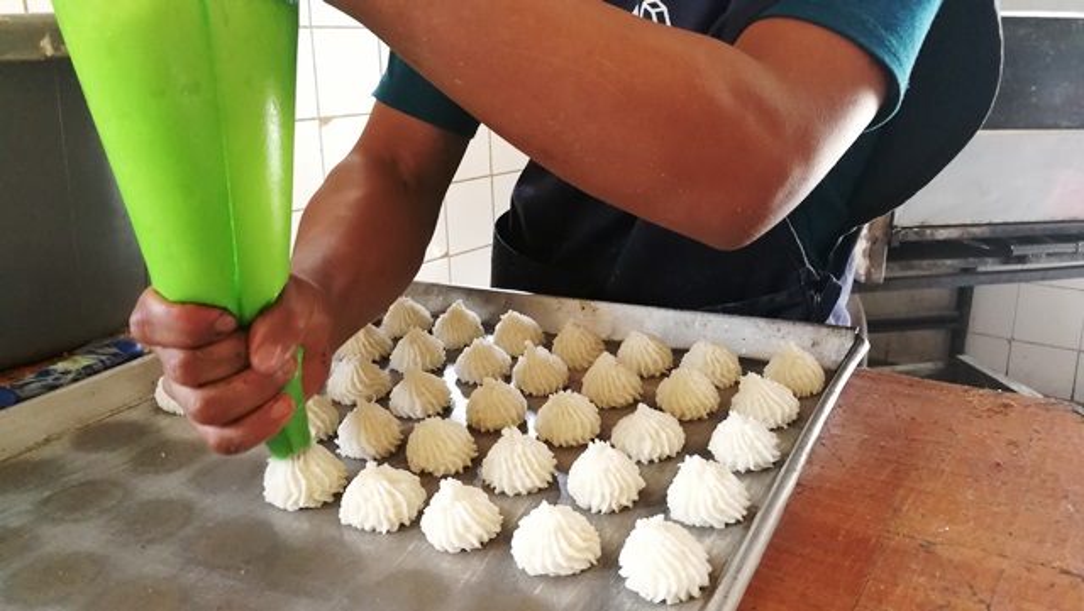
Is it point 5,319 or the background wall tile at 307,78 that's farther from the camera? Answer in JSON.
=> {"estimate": "background wall tile at 307,78"}
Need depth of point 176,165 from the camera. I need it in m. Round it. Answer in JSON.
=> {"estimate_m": 1.0}
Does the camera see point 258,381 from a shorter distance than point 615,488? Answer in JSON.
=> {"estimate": true}
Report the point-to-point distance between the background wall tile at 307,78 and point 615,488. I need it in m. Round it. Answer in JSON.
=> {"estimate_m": 1.2}
